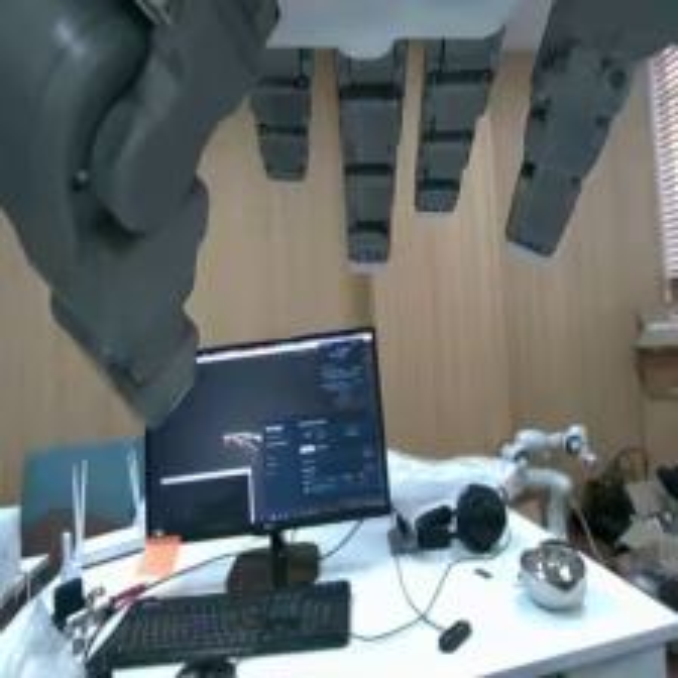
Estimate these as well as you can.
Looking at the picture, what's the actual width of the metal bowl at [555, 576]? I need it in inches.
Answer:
4.2
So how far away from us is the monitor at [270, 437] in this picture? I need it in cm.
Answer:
96.2
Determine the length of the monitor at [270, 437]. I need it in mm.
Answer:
545
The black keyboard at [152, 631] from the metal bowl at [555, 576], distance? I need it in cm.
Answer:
73.6
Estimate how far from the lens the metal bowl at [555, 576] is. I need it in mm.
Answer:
731
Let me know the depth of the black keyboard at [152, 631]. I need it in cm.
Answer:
76.3
